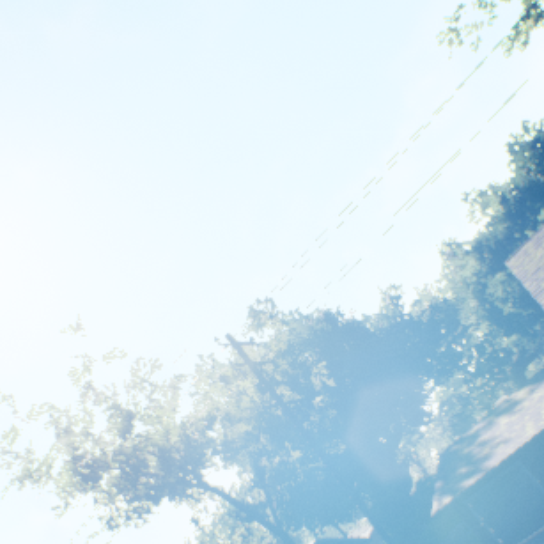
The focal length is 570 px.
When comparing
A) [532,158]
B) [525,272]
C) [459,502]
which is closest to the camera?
[459,502]

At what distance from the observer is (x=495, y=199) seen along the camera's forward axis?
2839 inches

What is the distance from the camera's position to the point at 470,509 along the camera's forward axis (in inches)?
1015

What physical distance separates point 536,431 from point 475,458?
4129 millimetres

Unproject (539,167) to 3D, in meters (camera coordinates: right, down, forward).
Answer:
(29.37, -10.69, 64.36)

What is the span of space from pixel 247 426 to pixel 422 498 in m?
29.4

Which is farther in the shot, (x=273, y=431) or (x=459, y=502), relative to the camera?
(x=273, y=431)

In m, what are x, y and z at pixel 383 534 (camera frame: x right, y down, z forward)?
(3.22, 7.52, 14.95)

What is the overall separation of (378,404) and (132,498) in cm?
3707

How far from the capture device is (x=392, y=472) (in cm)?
4927

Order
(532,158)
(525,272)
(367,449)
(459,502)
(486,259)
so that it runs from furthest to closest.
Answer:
(532,158) > (486,259) > (367,449) > (525,272) > (459,502)

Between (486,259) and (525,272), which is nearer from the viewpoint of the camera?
(525,272)

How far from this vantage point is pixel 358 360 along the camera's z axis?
2162 inches

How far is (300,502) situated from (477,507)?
921 inches

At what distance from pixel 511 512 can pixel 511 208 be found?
158 ft

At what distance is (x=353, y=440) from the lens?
49.8 m

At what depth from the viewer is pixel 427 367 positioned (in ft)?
198

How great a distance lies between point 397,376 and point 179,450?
38.6 metres

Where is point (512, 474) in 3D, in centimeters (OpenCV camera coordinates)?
(1148, 959, 2503)

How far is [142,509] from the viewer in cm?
2743

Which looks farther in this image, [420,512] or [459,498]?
[420,512]

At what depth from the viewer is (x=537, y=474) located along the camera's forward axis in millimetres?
24410

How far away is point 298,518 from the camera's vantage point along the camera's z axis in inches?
2155
